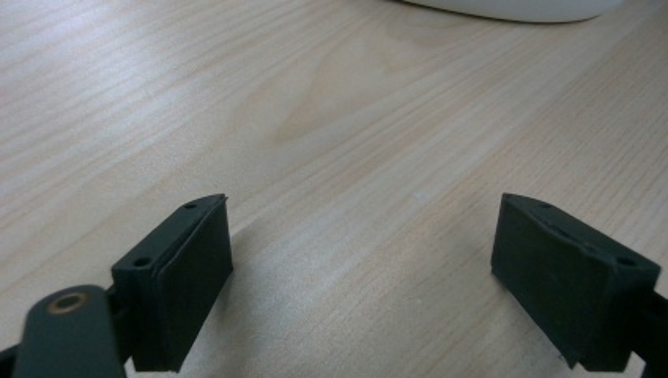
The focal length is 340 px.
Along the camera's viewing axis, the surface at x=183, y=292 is 2.6 in out.
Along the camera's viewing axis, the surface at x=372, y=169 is 4.8 in out.
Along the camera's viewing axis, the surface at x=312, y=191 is 4.6 in out.
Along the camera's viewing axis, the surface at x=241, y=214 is 4.4 in out.
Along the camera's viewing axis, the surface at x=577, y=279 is 2.5 in out.
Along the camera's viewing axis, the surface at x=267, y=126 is 5.1 in out.
